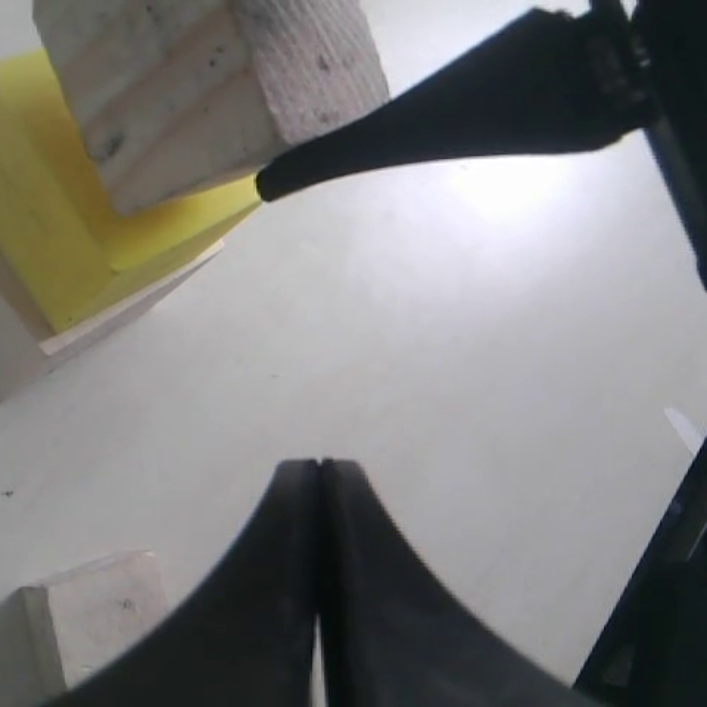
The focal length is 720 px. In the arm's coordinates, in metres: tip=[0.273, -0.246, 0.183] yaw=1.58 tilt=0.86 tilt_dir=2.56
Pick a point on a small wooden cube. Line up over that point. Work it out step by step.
Small wooden cube: at (90, 611)
Where the gripper would land: (36, 541)
Error right in the picture ≈ 0.012 m
Error up in the picture ≈ -0.024 m
Picture right, in the arm's axes = (cos(yaw), sin(yaw)) = (cos(1.58), sin(1.58)) = (-0.009, 1.000)
Picture up, in the arm's axes = (-sin(yaw), cos(yaw)) = (-1.000, -0.009)
Move = error right · picture right + error up · picture up = 0.012 · (-0.009, 1.000) + (-0.024) · (-1.000, -0.009) = (0.024, 0.012) m
Target = tip + move = (0.273, -0.246) + (0.024, 0.012) = (0.297, -0.234) m
Length of the move = √(0.024² + 0.012²) = 0.027 m
Lined up before moving (within 0.02 m)? 0.027 ≥ 0.02, so no
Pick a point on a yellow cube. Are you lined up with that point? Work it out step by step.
Yellow cube: at (21, 168)
Where the gripper would land: (36, 541)
Error right in the picture ≈ -0.042 m
Error up in the picture ≈ 0.088 m
Picture right, in the arm's axes = (cos(yaw), sin(yaw)) = (cos(1.58), sin(1.58)) = (-0.009, 1.000)
Picture up, in the arm's axes = (-sin(yaw), cos(yaw)) = (-1.000, -0.009)
Move = error right · picture right + error up · picture up = -0.042 · (-0.009, 1.000) + 0.088 · (-1.000, -0.009) = (-0.088, -0.043) m
Target = tip + move = (0.273, -0.246) + (-0.088, -0.043) = (0.185, -0.289) m
Length of the move = √((-0.088)² + (-0.043)²) = 0.098 m
Lined up (within 0.02 m)? 0.098 ≥ 0.02, so no
